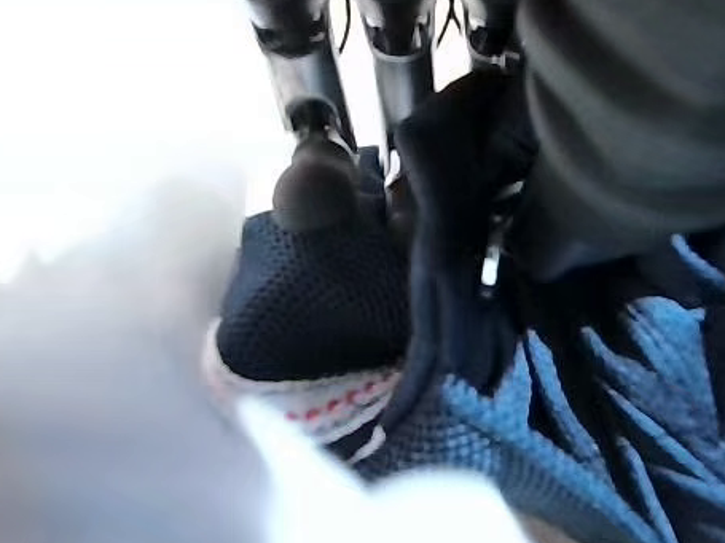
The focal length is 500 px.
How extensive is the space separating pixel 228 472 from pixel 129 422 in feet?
0.12

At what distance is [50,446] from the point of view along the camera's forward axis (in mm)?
173

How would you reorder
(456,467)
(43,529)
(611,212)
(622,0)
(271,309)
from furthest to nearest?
(43,529), (271,309), (456,467), (611,212), (622,0)

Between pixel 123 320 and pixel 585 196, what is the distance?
0.18 metres

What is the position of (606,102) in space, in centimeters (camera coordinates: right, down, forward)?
(2.7, -1.9, 5.4)

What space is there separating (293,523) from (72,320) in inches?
4.70

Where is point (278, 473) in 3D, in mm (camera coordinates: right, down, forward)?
(-22, 53, 132)

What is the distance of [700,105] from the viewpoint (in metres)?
0.05

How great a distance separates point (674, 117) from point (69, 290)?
0.21 metres

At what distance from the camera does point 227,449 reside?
174 mm

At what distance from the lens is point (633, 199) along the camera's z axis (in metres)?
0.06

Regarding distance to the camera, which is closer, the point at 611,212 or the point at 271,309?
the point at 611,212

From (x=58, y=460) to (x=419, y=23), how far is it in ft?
0.56

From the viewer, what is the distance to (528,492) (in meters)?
0.09

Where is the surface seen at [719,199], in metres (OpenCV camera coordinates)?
(0.044, -0.009, 0.058)

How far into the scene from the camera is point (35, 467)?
171 millimetres

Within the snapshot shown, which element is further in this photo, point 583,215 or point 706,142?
point 583,215

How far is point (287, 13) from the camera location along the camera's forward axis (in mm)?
89

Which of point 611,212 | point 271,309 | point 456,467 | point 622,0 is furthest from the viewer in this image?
point 271,309

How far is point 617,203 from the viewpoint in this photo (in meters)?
0.07

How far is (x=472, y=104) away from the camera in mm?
98

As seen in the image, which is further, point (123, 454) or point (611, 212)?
point (123, 454)

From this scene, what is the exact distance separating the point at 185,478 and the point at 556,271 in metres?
0.14
